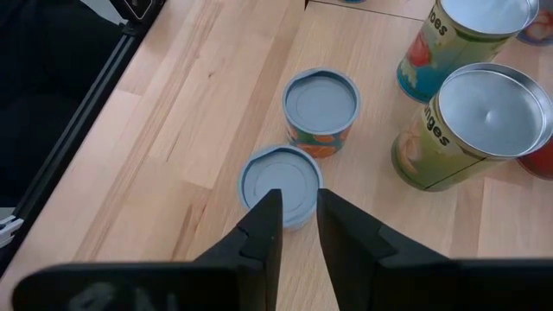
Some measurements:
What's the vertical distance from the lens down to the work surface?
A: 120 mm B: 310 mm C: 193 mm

B

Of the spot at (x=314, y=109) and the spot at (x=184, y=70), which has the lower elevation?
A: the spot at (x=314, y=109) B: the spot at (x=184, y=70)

B

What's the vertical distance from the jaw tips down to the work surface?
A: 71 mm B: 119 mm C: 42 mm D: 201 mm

D

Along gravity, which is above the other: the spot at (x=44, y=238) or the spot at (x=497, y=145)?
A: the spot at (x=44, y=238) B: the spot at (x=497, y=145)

B

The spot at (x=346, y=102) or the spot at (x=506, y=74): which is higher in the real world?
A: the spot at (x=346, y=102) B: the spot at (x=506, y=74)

B

